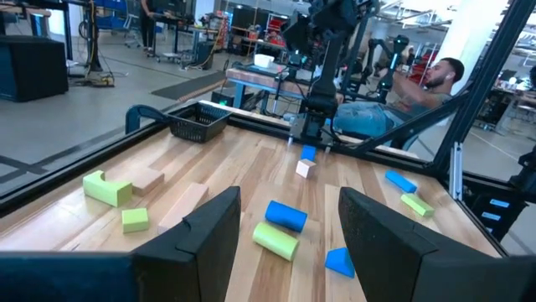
[request] Which is nearer the left edge of the frame, the light green cylinder @ x=280, y=242 or the green block @ x=110, y=192?
a) the light green cylinder
b) the green block
[reply] b
[request] To stop the green block @ x=110, y=192 from being pushed sideways into the light green cylinder @ x=280, y=242, which side of the green block @ x=110, y=192 should a stopper go on, left or right, as the camera sees it?
a) left
b) right
[reply] b
[request] If this picture were rotated 90 degrees counterclockwise, which of the light green cylinder @ x=280, y=242 or the green block @ x=110, y=192 would be further left?
a) the light green cylinder
b) the green block
[reply] b
